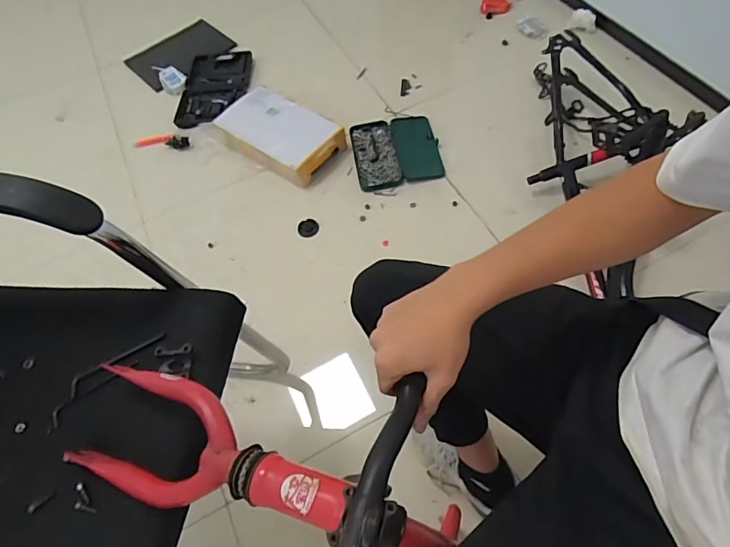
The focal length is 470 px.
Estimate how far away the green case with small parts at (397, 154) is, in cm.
136.4
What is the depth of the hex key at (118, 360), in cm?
58.0
